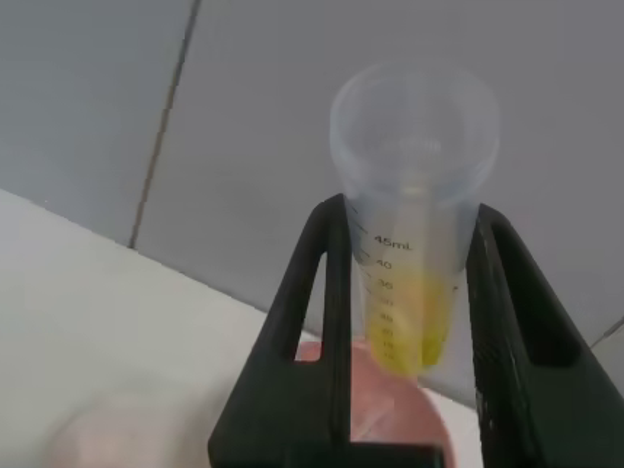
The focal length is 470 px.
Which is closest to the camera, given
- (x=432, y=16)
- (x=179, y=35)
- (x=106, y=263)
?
(x=432, y=16)

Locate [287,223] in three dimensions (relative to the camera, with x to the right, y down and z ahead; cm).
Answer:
(-1.8, -0.9, 38.4)

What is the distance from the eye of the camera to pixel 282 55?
12.39 inches

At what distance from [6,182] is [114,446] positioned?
9.78 inches

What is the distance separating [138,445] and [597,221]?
13.73 inches

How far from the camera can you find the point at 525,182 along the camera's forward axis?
0.32m

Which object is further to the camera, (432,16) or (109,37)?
(109,37)

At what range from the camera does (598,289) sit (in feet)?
1.14

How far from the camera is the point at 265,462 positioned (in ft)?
0.21

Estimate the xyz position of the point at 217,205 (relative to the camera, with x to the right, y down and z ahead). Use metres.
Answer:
(-0.074, -0.023, 0.391)

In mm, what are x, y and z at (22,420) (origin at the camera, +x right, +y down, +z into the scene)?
(-174, 114, 307)

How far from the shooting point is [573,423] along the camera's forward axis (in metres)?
0.06

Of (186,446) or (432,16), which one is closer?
(432,16)

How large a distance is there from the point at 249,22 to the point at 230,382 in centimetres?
26.2

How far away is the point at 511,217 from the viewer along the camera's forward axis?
1.093 feet

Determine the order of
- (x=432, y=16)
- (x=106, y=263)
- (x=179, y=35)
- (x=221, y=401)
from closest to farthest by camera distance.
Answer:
(x=432, y=16) → (x=179, y=35) → (x=221, y=401) → (x=106, y=263)

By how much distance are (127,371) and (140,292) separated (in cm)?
7.5

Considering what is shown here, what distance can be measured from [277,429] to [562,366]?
0.158ft

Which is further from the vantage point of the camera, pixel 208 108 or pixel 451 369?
pixel 451 369

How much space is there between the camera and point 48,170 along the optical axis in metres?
0.41

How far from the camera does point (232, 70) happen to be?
329 millimetres

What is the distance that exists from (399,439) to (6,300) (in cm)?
30.0

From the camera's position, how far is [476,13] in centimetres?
27.1
